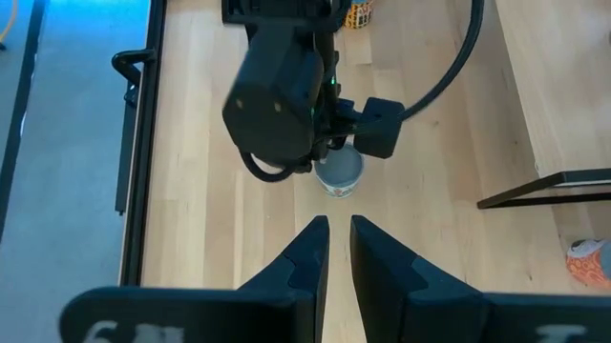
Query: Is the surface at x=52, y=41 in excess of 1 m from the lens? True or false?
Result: True
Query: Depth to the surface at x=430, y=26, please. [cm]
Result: Around 53.9 cm.
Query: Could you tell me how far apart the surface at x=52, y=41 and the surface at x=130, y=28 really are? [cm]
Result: Roughly 46.2 cm in a straight line.
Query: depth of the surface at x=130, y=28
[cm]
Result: 170.7 cm or so.
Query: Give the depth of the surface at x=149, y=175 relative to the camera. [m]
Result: That's 0.513 m.
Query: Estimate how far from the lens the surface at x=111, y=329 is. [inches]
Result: Its depth is about 1.4 in.
